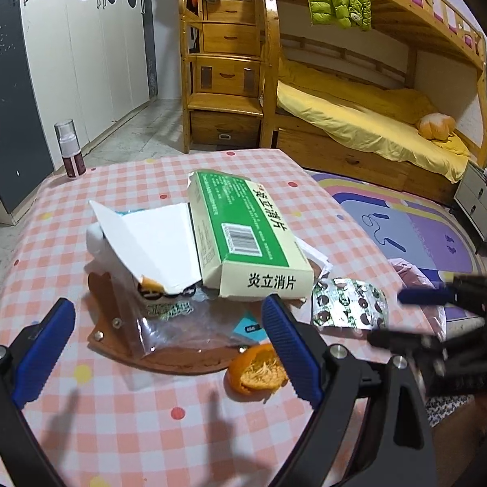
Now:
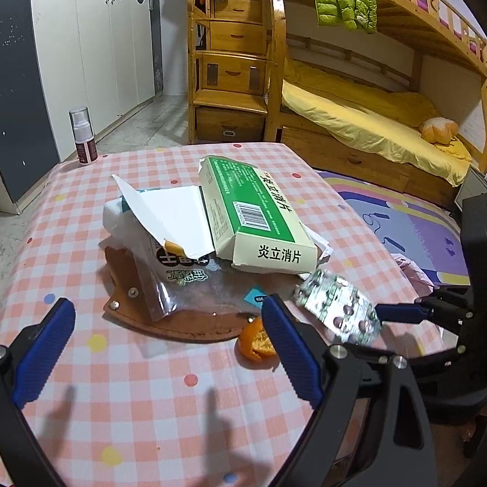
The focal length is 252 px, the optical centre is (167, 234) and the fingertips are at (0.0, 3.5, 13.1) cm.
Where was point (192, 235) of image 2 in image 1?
[176, 263]
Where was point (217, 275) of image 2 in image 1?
[204, 306]
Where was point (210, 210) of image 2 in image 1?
[198, 232]
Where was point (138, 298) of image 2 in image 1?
[121, 330]
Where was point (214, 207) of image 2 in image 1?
[202, 230]
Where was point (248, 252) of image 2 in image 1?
[236, 282]
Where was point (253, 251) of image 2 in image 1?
[242, 280]
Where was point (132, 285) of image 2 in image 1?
[116, 316]
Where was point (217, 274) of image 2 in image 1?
[204, 304]
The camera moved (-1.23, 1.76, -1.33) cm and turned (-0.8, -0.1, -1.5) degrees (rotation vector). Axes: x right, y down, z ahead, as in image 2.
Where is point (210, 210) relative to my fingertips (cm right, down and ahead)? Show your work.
Same point in image 1: (198, 232)
Lens distortion: small
Without the rotation = (198, 232) rotated by (0.8, 0.1, 1.5) degrees = (199, 229)
Disparity in y = 229 - 210 = 19 px
Pixels from centre = 229 - 234 = -5 px
Depth = (focal length * move down - pixels from centre * move ahead) / disparity = (252 * 1.76 - (-5) * (-1.33)) / 19 = (443.52 - 6.65) / 19 = 436.87 / 19 = 23.0 cm
Right of the camera = (x - centre x) * depth / focal length = (210 - 167) * 23.0 / 252 = 3.9 cm
Down from the camera = (y - centre y) * depth / focal length = (210 - 234) * 23.0 / 252 = -2.2 cm
From the fingertips = (right, down, depth) - fingertips = (3.9, -2.2, 23.0) - (0.0, 3.5, 13.1) = (3.9, -5.7, 9.9) cm
Between the fingers? no
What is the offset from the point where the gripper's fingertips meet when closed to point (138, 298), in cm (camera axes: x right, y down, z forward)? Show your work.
Same point in image 1: (121, 330)
Lens distortion: too large to triangulate
Estimated depth ≈ 19.2 cm
Right of the camera ≈ -2.3 cm
Down from the camera ≈ 5.0 cm
From the fingertips = (right, down, depth) - fingertips = (-2.3, 5.0, 19.2) - (0.0, 3.5, 13.1) = (-2.3, 1.5, 6.1) cm
Between the fingers? no
